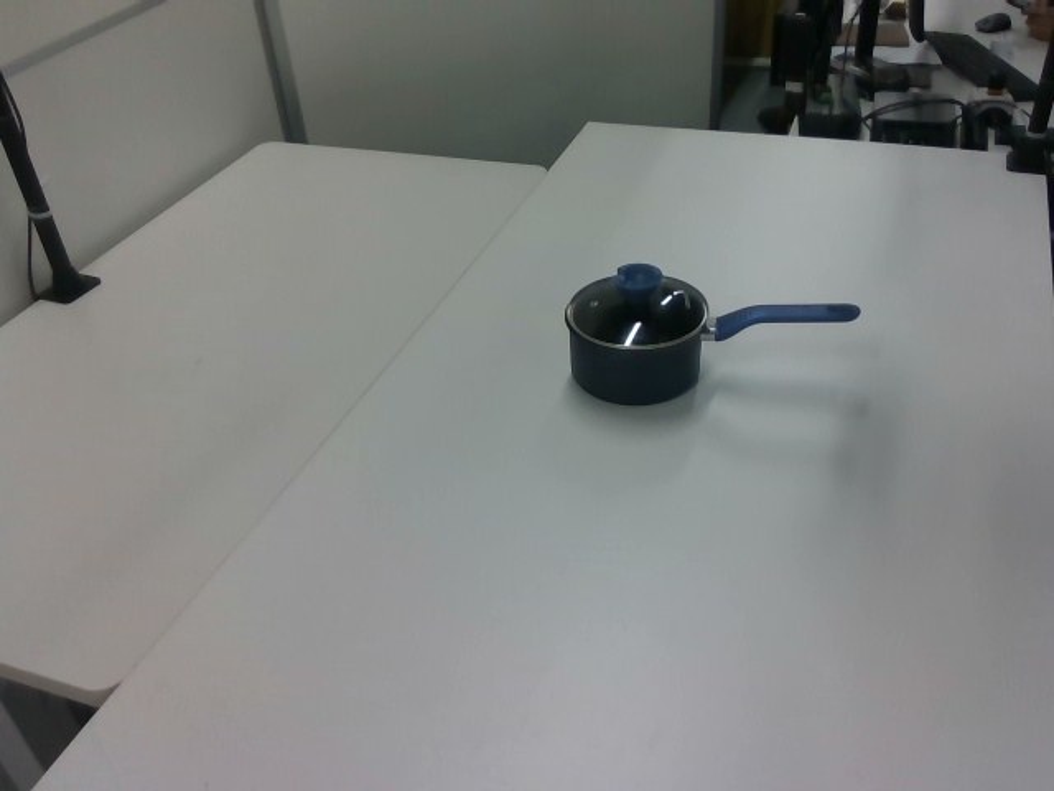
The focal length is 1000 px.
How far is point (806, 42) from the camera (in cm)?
95.5
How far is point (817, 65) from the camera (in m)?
1.075
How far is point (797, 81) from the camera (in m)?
0.990
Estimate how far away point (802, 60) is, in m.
0.963
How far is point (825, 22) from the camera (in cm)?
98.3
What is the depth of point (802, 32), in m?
0.952
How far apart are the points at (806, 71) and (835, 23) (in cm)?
9.0
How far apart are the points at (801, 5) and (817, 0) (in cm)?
1.6
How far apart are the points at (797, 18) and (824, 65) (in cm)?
13.5
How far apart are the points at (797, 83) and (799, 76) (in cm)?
2.2
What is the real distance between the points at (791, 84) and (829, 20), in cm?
6.8
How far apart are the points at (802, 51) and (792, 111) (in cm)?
6.8
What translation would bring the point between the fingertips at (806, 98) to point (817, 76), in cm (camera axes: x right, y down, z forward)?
1.9, -3.0, 2.5
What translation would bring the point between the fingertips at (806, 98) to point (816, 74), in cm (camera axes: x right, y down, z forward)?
1.7, -3.2, 2.5
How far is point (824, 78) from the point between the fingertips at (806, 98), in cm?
4.4
